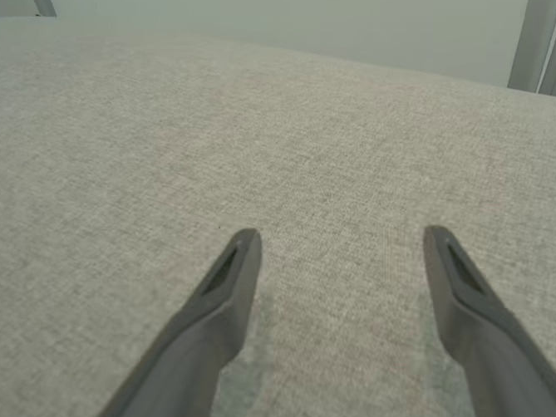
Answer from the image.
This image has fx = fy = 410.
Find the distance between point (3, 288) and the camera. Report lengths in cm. about 13.7cm
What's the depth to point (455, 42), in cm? about 50.3cm
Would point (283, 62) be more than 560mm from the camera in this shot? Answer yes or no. no
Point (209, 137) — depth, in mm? about 196mm
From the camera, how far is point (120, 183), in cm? about 17.3cm
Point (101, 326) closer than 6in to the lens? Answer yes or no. yes
